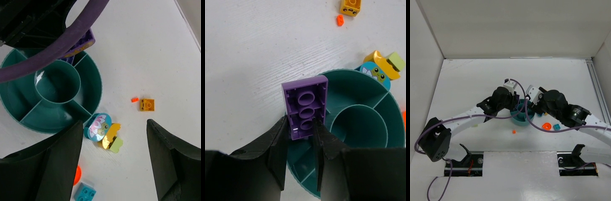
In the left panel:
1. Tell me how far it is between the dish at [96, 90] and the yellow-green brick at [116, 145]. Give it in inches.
about 5.2 inches
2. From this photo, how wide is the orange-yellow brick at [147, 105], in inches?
about 1.6 inches
